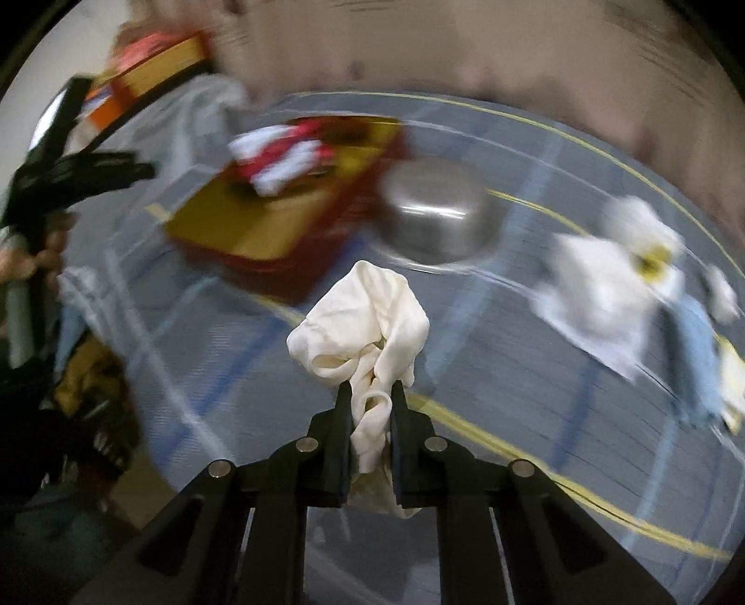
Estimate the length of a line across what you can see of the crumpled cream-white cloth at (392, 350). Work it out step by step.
Actual size ≈ 4.4 cm
Endpoints: (331, 385), (428, 330)
Size in pixels = √((428 - 331)² + (385 - 330)²) = 112 px
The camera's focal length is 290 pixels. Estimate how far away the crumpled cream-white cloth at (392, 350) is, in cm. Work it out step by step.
Depth = focal length · actual size / size in pixels = 290 · 4.4 / 112 = 11.4 cm
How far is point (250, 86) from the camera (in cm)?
48.6
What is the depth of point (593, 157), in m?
0.27
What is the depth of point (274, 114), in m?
0.47
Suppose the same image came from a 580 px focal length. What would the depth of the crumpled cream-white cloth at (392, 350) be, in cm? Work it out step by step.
Depth = focal length · actual size / size in pixels = 580 · 4.4 / 112 = 22.8 cm
